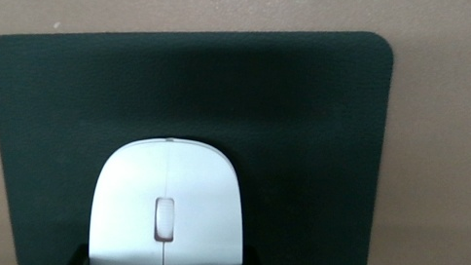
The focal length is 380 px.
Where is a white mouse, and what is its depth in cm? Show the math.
Location: (165, 226)
Edges: (90, 244), (241, 244)
Span in pixels = 241 - 90 = 151 px
Physical span ≈ 5.6 cm
Depth = focal length × physical span / span in pixels = 380 × 5.6 / 151 = 14.1 cm
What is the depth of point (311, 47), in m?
0.139
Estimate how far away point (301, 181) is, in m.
0.153
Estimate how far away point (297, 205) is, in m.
0.156
